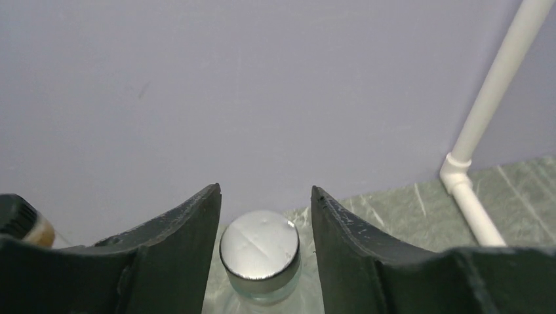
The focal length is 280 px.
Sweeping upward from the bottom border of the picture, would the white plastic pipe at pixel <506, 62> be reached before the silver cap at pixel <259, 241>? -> No.
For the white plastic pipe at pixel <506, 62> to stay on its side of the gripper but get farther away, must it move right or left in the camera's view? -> Right.
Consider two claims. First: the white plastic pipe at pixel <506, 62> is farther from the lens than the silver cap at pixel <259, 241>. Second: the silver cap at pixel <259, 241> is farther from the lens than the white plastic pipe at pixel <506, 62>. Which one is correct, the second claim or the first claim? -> The first claim.
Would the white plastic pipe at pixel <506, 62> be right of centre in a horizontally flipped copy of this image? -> No.
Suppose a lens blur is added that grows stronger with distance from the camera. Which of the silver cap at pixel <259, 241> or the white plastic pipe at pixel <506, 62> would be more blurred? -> The white plastic pipe.
